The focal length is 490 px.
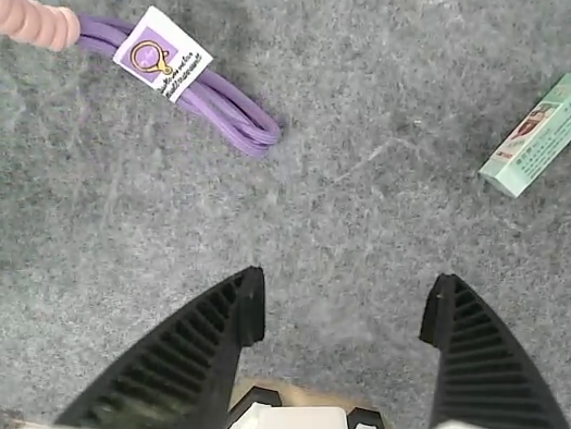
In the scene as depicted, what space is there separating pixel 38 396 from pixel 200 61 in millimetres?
196

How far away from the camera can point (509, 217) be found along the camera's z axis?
23.3 centimetres

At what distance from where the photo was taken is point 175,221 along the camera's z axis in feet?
0.798

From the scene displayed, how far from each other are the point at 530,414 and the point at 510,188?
15.3 cm

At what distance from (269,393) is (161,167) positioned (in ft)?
0.422

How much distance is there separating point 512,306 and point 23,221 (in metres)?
0.245

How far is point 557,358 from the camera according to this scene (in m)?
0.244

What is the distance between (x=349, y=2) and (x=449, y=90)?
0.061 metres

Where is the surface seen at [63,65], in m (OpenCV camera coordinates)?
(-0.104, -0.070, 0.234)

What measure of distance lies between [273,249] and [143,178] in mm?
72

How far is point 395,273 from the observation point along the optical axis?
0.789 feet

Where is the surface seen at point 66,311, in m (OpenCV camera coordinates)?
(-0.110, 0.049, 0.255)

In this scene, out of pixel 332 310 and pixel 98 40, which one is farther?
pixel 332 310

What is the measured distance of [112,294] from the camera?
0.251 m

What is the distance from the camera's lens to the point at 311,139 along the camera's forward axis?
0.233 m

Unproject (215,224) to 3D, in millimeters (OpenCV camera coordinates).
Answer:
(-34, 5, 242)

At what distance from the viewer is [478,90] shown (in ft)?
0.737

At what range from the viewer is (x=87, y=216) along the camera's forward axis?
245mm

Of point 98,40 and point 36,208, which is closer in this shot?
point 98,40

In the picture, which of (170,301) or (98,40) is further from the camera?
(170,301)

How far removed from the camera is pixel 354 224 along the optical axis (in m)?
0.238
